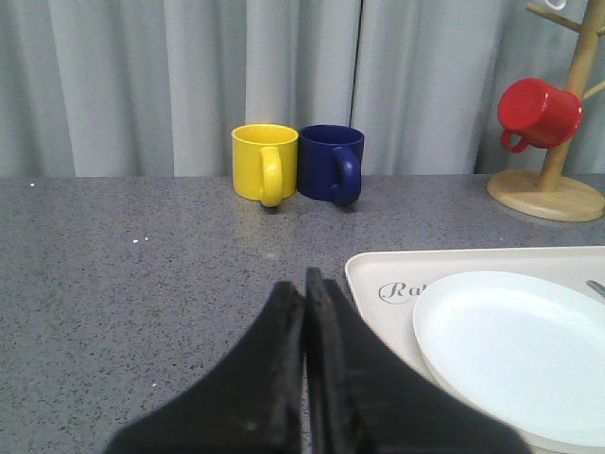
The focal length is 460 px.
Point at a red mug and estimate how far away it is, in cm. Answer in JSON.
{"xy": [541, 113], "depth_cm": 53.3}
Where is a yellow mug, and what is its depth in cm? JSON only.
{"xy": [266, 147], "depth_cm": 57.5}
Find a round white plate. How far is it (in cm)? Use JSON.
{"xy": [511, 342], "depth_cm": 38.4}
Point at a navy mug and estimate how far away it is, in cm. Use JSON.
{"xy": [331, 148], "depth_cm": 58.0}
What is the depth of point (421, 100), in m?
0.675
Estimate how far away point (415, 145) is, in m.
0.706
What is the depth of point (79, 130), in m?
0.636
